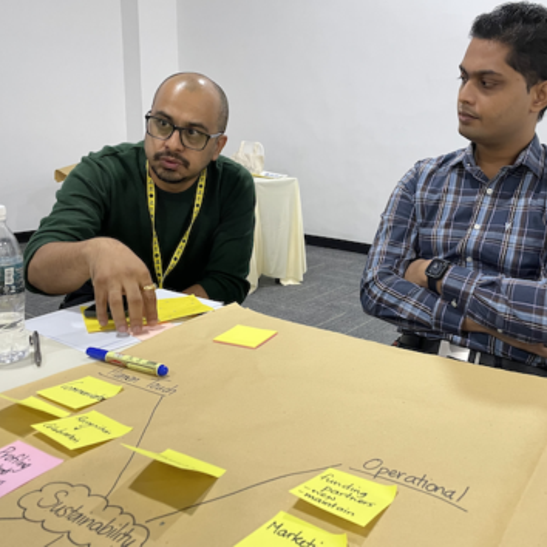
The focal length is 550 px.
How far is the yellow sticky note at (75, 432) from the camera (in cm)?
66.5
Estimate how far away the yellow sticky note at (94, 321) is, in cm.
103.3
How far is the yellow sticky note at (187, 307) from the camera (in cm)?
112.7
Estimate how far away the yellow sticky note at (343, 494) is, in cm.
55.8
